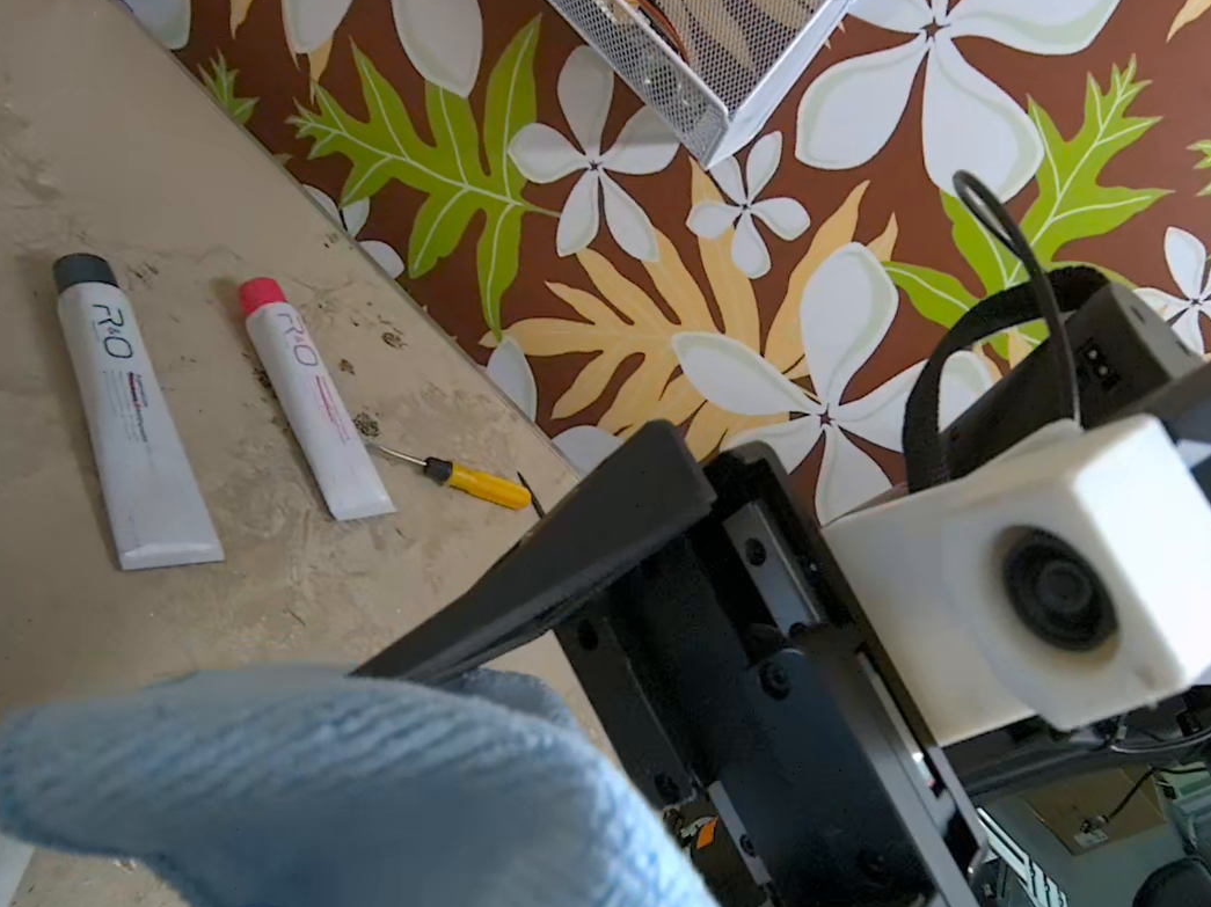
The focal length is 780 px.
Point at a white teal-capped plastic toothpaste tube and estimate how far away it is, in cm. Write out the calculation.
Pixel: (158, 512)
Endpoints: (98, 257), (172, 564)
Size in pixels = √((172 − 98)² + (564 − 257)²) = 316 px
Real size ≈ 16.9 cm
Distance = focal length × real size ÷ size in pixels = 780 × 16.9 ÷ 316 = 41.7 cm
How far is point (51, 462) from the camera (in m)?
0.391
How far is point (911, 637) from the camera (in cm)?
16.4
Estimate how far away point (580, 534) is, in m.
0.142
